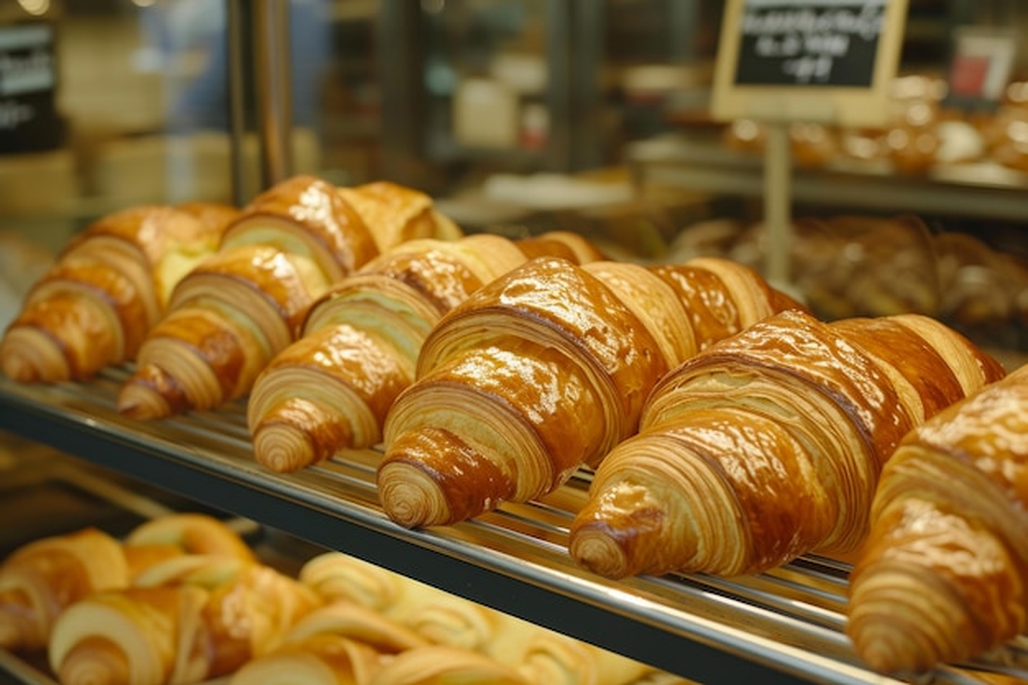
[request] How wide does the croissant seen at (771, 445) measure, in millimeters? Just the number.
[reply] 71
